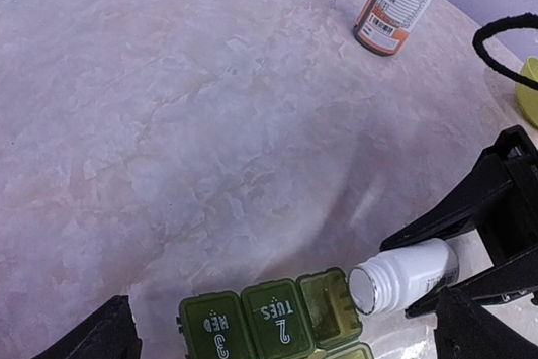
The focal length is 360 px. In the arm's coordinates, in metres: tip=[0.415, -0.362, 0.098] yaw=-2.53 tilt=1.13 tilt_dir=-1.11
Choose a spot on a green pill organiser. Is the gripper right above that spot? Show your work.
Green pill organiser: at (272, 326)
Going straight down, the gripper lands at: (244, 337)
Offset right in the image ≈ 0.013 m
Offset up in the image ≈ 0.007 m
Image right, in the arm's axes = (cos(yaw), sin(yaw)) = (cos(-2.53), sin(-2.53)) = (-0.819, -0.574)
Image up, in the arm's axes = (-sin(yaw), cos(yaw)) = (0.574, -0.819)
Move = offset right × image right + offset up × image up = 0.013 × (-0.819, -0.574) + 0.007 × (0.574, -0.819) = (-0.007, -0.013) m
Target = tip + move = (0.415, -0.362) + (-0.007, -0.013) = (0.408, -0.375) m
Distance to move = √((-0.007)² + (-0.013)²) = 0.015 m
Lined up (within 0.02 m)? 0.015 < 0.02, so yes
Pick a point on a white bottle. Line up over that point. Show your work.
White bottle: at (386, 283)
Going straight down, the gripper lands at: (244, 337)
Offset right in the image ≈ 0.062 m
Offset up in the image ≈ 0.022 m
Image right, in the arm's axes = (cos(yaw), sin(yaw)) = (cos(-2.53), sin(-2.53)) = (-0.819, -0.574)
Image up, in the arm's axes = (-sin(yaw), cos(yaw)) = (0.574, -0.819)
Move = offset right × image right + offset up × image up = 0.062 × (-0.819, -0.574) + 0.022 × (0.574, -0.819) = (-0.038, -0.054) m
Target = tip + move = (0.415, -0.362) + (-0.038, -0.054) = (0.377, -0.416) m
Distance to move = √((-0.038)² + (-0.054)²) = 0.066 m
Lined up before the move (within 0.02 m)? 0.066 ≥ 0.02, so no
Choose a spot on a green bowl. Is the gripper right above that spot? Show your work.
Green bowl: at (537, 104)
Going straight down, the gripper lands at: (244, 337)
Offset right in the image ≈ 0.339 m
Offset up in the image ≈ 0.225 m
Image right, in the arm's axes = (cos(yaw), sin(yaw)) = (cos(-2.53), sin(-2.53)) = (-0.819, -0.574)
Image up, in the arm's axes = (-sin(yaw), cos(yaw)) = (0.574, -0.819)
Move = offset right × image right + offset up × image up = 0.339 × (-0.819, -0.574) + 0.225 × (0.574, -0.819) = (-0.148, -0.379) m
Target = tip + move = (0.415, -0.362) + (-0.148, -0.379) = (0.267, -0.741) m
Distance to move = √((-0.148)² + (-0.379)²) = 0.407 m
Lined up (within 0.02 m)? 0.407 ≥ 0.02, so no
